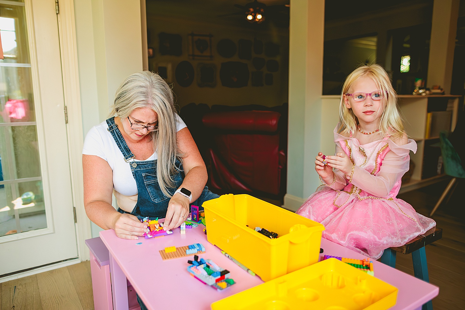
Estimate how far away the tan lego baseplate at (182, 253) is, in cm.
106.3
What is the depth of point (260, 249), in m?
0.962
